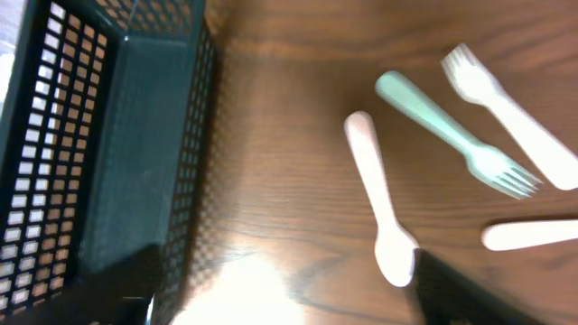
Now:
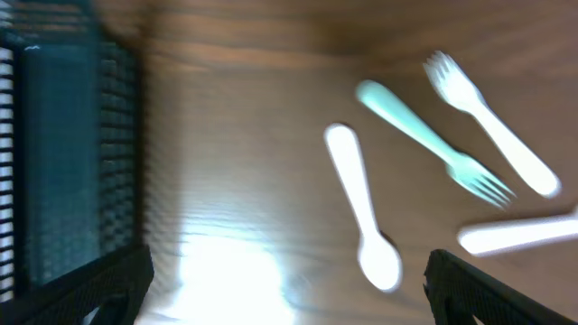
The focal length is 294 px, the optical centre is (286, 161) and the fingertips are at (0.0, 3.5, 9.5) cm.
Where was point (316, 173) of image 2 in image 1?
[334, 161]
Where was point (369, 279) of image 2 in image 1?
[384, 274]
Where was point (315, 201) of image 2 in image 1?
[332, 189]
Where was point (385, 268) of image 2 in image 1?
[401, 263]
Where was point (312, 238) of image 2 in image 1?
[327, 228]
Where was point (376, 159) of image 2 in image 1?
[393, 148]
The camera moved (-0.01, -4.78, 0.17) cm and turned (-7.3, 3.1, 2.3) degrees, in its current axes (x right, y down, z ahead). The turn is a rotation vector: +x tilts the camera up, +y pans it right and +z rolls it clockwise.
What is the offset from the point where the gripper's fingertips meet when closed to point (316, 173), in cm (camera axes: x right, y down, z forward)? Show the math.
Match in image 1: (334, 161)
Lens distortion: small
With the camera's turn undone = (334, 161) rotated by (7.3, -3.1, -2.3) degrees = (317, 122)
Parallax in y = 122 - 173 = -51 px
Pixels from centre = 122 - 161 = -39 px
Depth = (focal length * move down - pixels from centre * move ahead) / parallax = (294 * (-4.78) - (-39) * 0.17) / (-51) = (-1405.32 - (-6.63)) / (-51) = -1398.69 / (-51) = 27.4 cm
Right of the camera = (x - centre x) * depth / focal length = (316 - 286) * 27.4 / 294 = 2.8 cm
Down from the camera = (y - centre y) * depth / focal length = (173 - 161) * 27.4 / 294 = 1.1 cm
Offset = (right, down, depth) - fingertips = (2.8, 1.1, 27.4) - (0.0, 3.5, 9.5) = (2.8, -2.4, 17.9) cm
Is that point where the fingertips would close? no
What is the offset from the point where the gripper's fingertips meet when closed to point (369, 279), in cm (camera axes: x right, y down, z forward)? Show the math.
Match in image 1: (384, 274)
Lens distortion: small
With the camera's turn undone = (384, 274) rotated by (7.3, -3.1, -2.3) degrees = (367, 228)
Parallax in y = 228 - 279 = -51 px
Pixels from centre = 228 - 161 = 67 px
Depth = (focal length * move down - pixels from centre * move ahead) / parallax = (294 * (-4.78) - 67 * 0.17) / (-51) = (-1405.32 - 11.39) / (-51) = -1416.71 / (-51) = 27.8 cm
Right of the camera: about 7.9 cm
Down from the camera: about 11.3 cm
Offset = (right, down, depth) - fingertips = (7.9, 11.3, 27.8) - (0.0, 3.5, 9.5) = (7.9, 7.8, 18.3) cm
Is that point where the fingertips would close? no
